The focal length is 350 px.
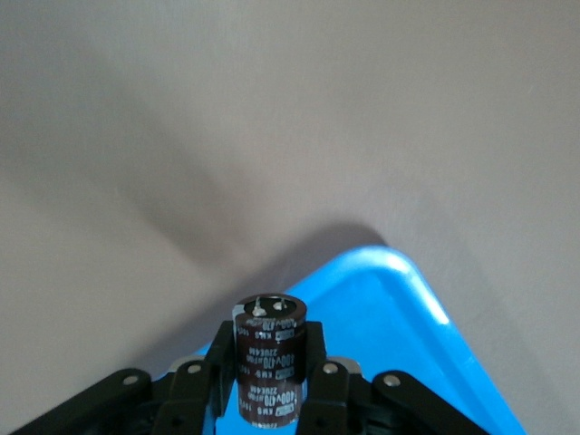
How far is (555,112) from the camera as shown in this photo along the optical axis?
223 mm

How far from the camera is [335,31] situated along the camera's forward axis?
0.20 meters

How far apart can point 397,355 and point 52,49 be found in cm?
29.5

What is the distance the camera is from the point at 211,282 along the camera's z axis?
0.775 feet

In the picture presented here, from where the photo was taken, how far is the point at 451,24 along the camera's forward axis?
20.7cm

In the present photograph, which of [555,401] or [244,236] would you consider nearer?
[244,236]

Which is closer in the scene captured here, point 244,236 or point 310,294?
point 310,294

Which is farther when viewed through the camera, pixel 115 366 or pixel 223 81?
pixel 115 366

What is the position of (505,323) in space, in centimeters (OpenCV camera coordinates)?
(15.8, 7.6, 25.8)

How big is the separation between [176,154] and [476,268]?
0.22 metres

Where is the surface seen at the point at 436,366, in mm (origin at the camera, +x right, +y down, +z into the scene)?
(106, 107, 258)

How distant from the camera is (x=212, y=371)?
0.392 feet

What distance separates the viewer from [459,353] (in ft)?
0.75

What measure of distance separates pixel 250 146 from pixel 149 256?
9.8 centimetres

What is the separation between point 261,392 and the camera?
0.449 feet

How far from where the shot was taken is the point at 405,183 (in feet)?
0.75

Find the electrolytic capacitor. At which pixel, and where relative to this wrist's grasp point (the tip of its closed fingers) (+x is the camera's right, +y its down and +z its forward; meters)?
[269,381], offset (0.001, 0.000, -0.028)

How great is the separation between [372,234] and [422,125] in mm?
76
